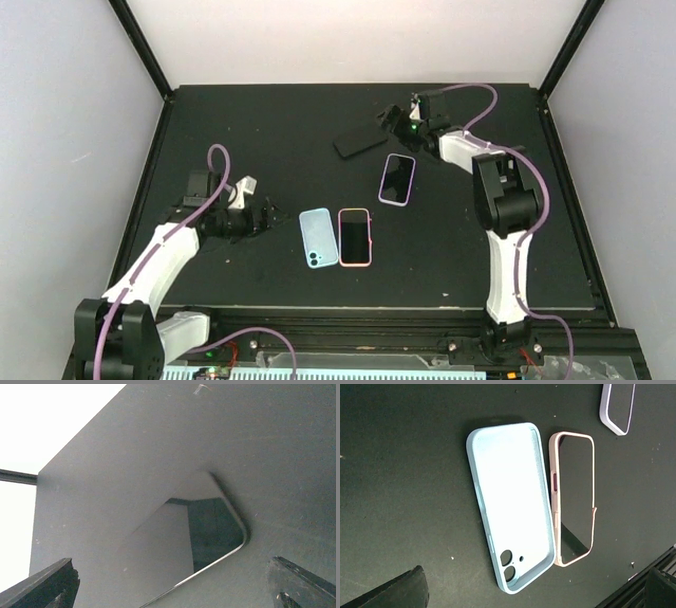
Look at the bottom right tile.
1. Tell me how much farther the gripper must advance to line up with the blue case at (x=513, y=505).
Roughly 12.8 cm.
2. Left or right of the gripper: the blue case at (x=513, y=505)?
Left.
